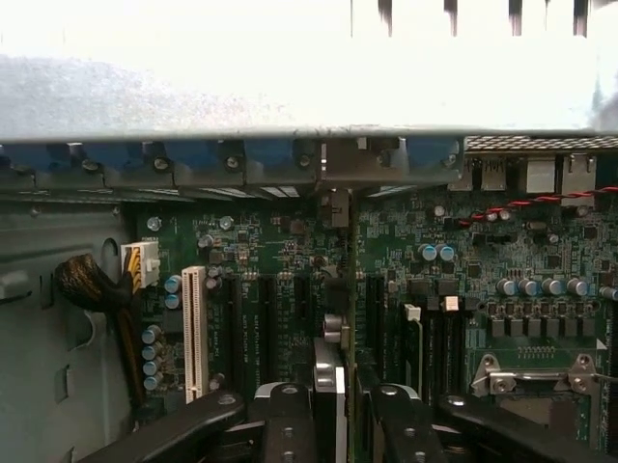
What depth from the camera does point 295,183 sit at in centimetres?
11.1

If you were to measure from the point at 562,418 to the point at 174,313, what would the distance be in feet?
0.77

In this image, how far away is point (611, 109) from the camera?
0.221 feet

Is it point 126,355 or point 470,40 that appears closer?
point 470,40

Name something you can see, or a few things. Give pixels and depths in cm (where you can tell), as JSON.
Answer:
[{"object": "metal bracket", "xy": [339, 164], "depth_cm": 10.8}, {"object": "gpu", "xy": [330, 386]}, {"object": "green motherboard", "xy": [270, 260], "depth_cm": 22.0}]

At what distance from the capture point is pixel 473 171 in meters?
0.20

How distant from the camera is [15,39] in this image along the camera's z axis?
0.07 metres

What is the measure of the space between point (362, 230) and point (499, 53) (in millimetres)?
155

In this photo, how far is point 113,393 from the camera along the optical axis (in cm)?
20.4

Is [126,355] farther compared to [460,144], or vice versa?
[126,355]

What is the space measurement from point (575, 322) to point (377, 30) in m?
0.21

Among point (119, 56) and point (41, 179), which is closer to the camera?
point (119, 56)

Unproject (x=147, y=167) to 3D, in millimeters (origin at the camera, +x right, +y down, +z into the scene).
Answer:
(-46, -20, 108)

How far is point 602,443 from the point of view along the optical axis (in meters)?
0.22

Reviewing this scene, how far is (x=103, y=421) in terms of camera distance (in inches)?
7.69

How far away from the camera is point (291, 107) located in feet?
0.22

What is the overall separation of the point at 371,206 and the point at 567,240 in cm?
11.6

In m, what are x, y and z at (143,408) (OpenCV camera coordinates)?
(-0.094, 0.098, 0.214)
